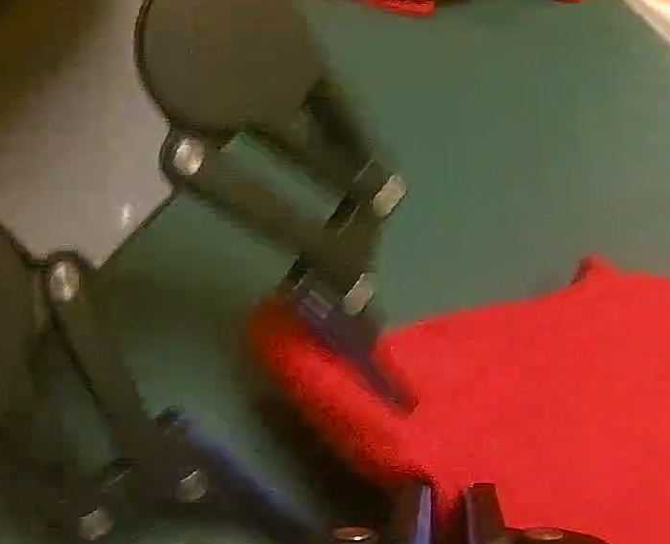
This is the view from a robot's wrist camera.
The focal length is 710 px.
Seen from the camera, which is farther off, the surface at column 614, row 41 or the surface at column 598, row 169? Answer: the surface at column 614, row 41
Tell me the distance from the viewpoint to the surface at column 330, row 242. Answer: 18.2 cm
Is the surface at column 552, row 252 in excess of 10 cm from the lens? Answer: yes
